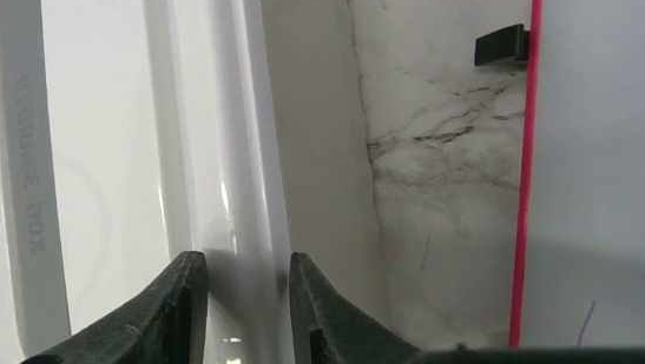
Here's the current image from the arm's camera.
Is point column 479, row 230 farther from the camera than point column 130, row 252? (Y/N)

Y.

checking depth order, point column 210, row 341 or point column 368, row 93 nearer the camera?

point column 210, row 341

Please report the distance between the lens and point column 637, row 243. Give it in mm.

175

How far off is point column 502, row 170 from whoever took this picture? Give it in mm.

259

